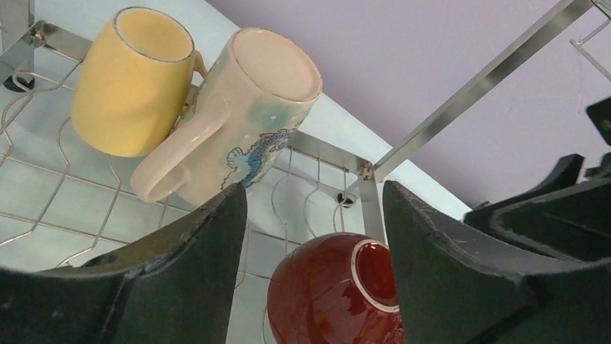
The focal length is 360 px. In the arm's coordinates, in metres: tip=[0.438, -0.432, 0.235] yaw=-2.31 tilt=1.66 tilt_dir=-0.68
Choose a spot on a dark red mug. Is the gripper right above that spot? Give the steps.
Dark red mug: pixel (333, 297)
Where the gripper would land: (171, 339)
Error right in the picture ≈ 0.083 m
Error up in the picture ≈ 0.012 m
Picture right, in the arm's axes = (cos(yaw), sin(yaw)) = (cos(-2.31), sin(-2.31)) = (-0.674, -0.739)
Picture up, in the arm's axes = (-sin(yaw), cos(yaw)) = (0.739, -0.674)
Move = error right · picture right + error up · picture up = 0.083 · (-0.674, -0.739) + 0.012 · (0.739, -0.674) = (-0.047, -0.069) m
Target = tip + move = (0.438, -0.432) + (-0.047, -0.069) = (0.391, -0.501) m
Distance to move = √((-0.047)² + (-0.069)²) = 0.083 m
Lined up (within 0.02 m)? 0.083 ≥ 0.02, so no
